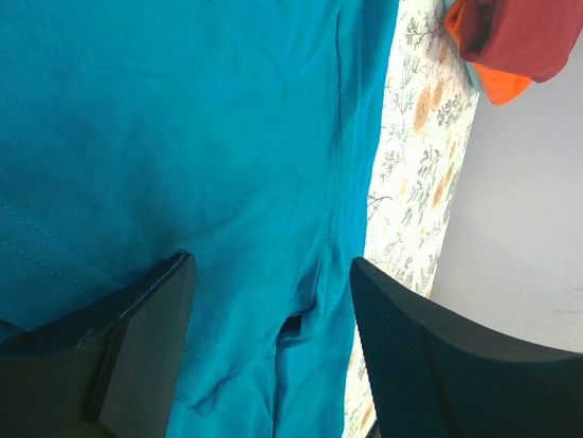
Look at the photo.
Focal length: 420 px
**Give the depth of the blue t-shirt near (155,114) relative to the camera. I need it in inches. Format: JSON**
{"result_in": 4.6}

**I want to know how far the point near (418,154) is from the camera. I need it in inches. Format: JSON**
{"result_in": 15.2}

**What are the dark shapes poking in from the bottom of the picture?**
They look like the two fingers of a gripper.

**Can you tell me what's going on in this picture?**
A dark two-fingered gripper is held over a spread-out piece of blue fabric, with a patterned surface beneath it and some red and orange items off to the side.

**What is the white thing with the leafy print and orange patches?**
A patterned cloth or covering

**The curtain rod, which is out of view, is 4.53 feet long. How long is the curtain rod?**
4.53 feet

